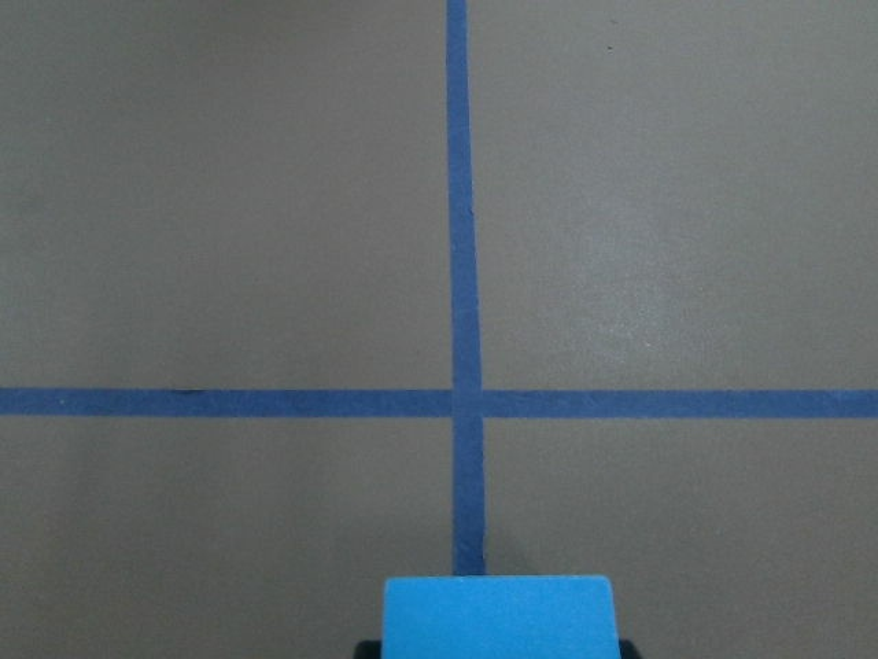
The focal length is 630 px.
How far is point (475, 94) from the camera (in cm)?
29.0
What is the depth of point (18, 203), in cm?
26.0
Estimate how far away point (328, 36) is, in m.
0.312
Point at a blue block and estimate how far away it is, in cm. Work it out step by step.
Location: (436, 617)
Opposite edges: (384, 617), (613, 617)
Apparent size = 613 - 384 = 229 px
Physical size ≈ 5.1 cm
Distance from the camera = focal length * physical size / apparent size = 630 * 5.1 / 229 = 14.0 cm
